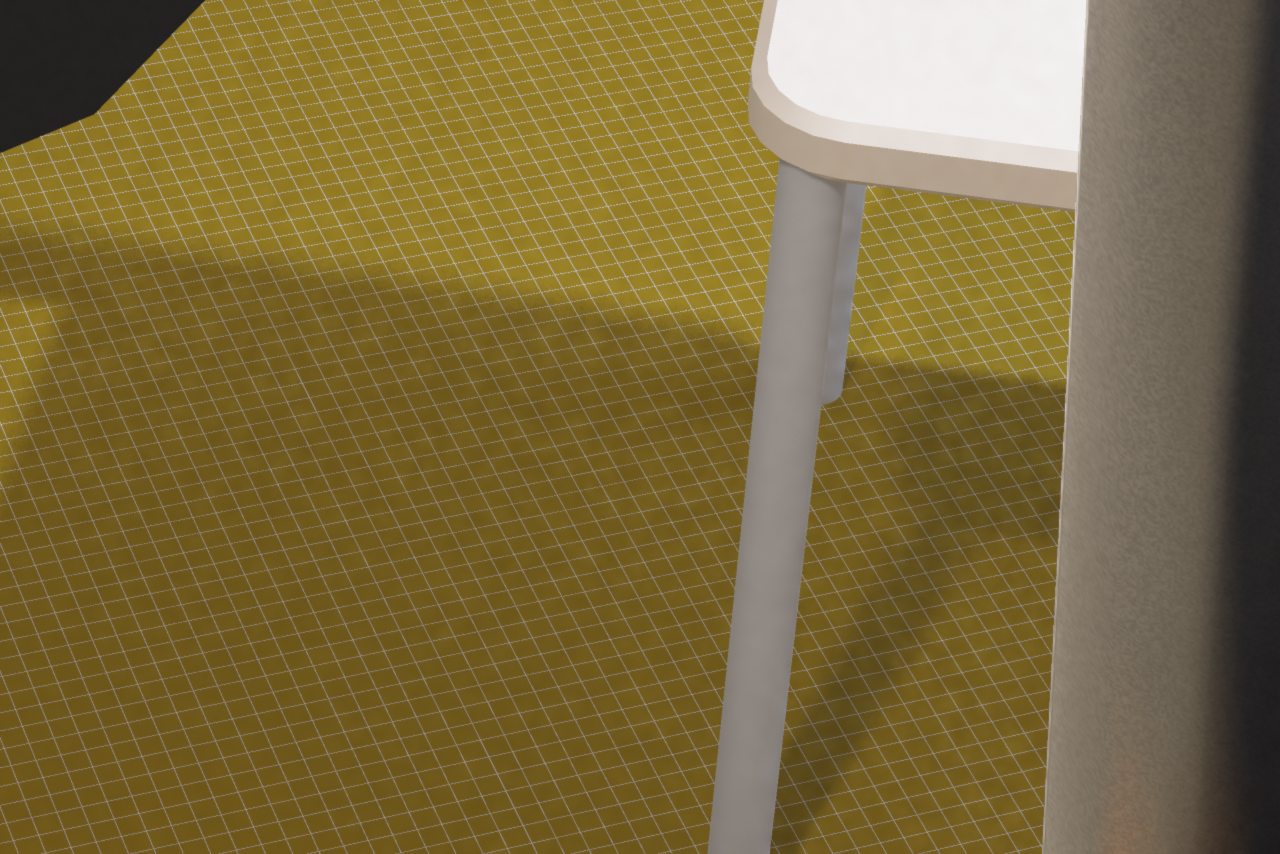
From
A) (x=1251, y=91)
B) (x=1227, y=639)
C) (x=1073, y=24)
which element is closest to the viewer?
(x=1251, y=91)

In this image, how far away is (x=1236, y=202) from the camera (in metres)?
0.624

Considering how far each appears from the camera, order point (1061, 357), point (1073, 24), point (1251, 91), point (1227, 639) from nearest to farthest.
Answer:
point (1251, 91) → point (1227, 639) → point (1073, 24) → point (1061, 357)

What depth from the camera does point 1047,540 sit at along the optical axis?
2441mm

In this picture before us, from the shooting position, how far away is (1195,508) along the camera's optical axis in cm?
66.1

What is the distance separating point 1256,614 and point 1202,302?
0.052 metres

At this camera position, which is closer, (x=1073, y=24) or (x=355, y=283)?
(x=1073, y=24)

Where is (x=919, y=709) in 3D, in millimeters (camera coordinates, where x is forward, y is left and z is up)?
(2341, -134, -135)

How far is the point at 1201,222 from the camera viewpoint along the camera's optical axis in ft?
2.069

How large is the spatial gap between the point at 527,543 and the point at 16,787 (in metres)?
0.300

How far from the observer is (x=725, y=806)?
2174 millimetres

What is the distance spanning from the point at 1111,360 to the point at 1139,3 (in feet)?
0.199

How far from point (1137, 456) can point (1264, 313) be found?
38 millimetres

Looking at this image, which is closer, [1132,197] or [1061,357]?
[1132,197]

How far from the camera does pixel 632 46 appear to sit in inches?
107.93

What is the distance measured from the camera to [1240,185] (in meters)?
0.622

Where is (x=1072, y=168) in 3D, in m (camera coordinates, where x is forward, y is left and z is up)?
(1.918, -0.170, 0.102)

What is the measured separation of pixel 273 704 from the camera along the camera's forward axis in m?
2.315

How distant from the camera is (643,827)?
7.440 feet

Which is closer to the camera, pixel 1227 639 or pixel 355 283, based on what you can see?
pixel 1227 639

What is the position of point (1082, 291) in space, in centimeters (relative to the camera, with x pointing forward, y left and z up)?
(66.4, -6.0, 1.8)

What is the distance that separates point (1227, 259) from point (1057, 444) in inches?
73.76

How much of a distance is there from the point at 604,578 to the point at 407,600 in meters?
0.099
